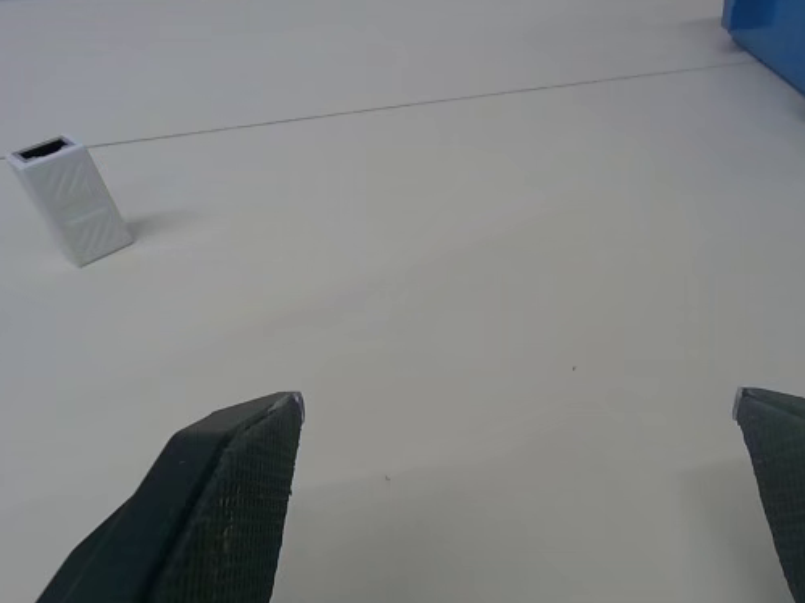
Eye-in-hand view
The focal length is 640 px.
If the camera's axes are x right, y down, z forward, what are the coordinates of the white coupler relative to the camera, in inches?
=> -4.9, -1.8, 7.7
